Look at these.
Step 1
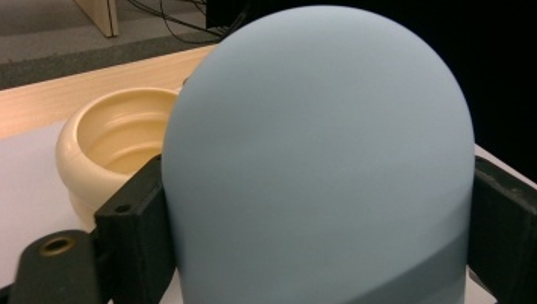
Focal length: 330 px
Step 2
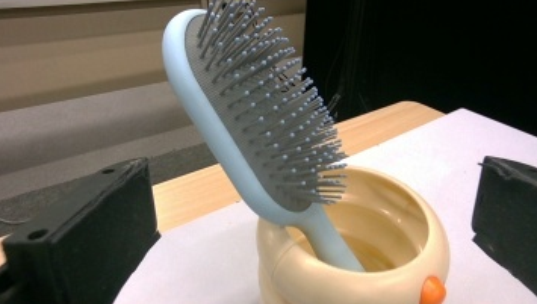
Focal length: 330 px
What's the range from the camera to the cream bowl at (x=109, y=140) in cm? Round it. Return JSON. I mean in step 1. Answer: {"value_cm": 25}
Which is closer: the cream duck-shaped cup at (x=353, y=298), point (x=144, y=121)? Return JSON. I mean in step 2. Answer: {"value": "cream duck-shaped cup at (x=353, y=298)"}
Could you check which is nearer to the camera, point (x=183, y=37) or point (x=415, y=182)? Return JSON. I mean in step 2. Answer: {"value": "point (x=183, y=37)"}
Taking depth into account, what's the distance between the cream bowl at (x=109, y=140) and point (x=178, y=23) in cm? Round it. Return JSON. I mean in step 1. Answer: {"value_cm": 176}
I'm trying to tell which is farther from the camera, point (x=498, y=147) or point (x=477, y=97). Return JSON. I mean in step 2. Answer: {"value": "point (x=477, y=97)"}
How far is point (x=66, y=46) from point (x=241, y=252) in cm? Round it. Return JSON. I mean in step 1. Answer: {"value_cm": 179}
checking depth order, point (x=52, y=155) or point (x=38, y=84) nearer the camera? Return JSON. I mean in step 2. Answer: {"value": "point (x=38, y=84)"}
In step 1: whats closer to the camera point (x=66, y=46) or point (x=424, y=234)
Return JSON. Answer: {"value": "point (x=424, y=234)"}
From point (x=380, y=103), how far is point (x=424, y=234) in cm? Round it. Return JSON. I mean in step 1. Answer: {"value_cm": 3}
